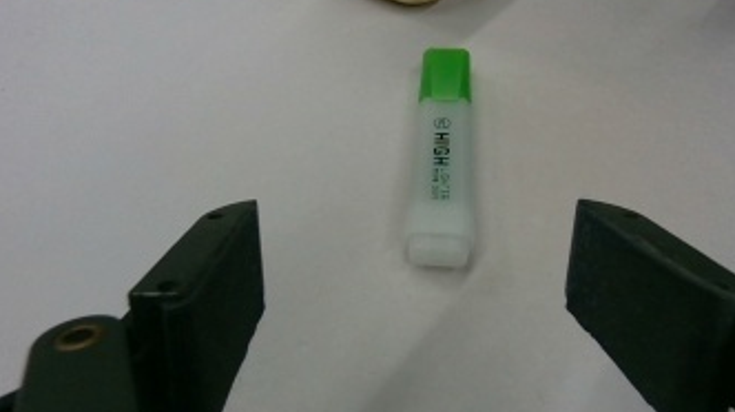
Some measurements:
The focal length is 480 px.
Input: Width of the green highlighter at (443, 158) please.
Output: 2.3 centimeters
